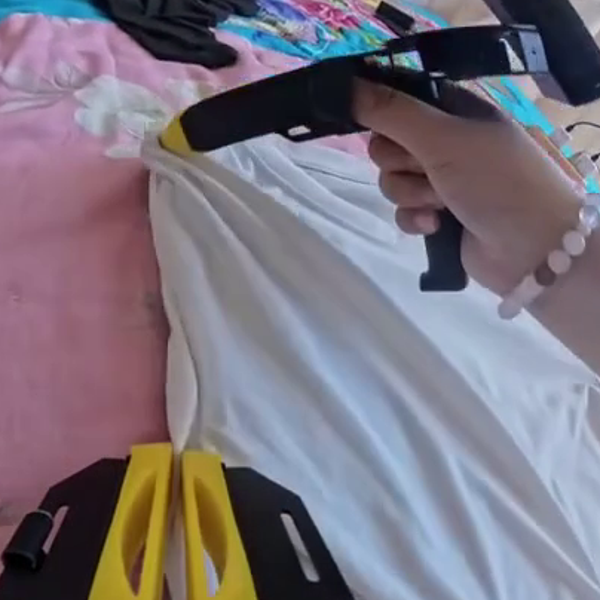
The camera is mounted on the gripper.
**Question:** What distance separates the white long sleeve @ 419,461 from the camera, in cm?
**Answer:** Approx. 26.5 centimeters.

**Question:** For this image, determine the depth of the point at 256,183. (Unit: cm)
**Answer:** Approx. 35.0 centimeters.

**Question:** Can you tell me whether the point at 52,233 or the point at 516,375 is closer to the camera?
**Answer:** The point at 52,233.

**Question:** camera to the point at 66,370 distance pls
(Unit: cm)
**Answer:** Approx. 18.7 centimeters.

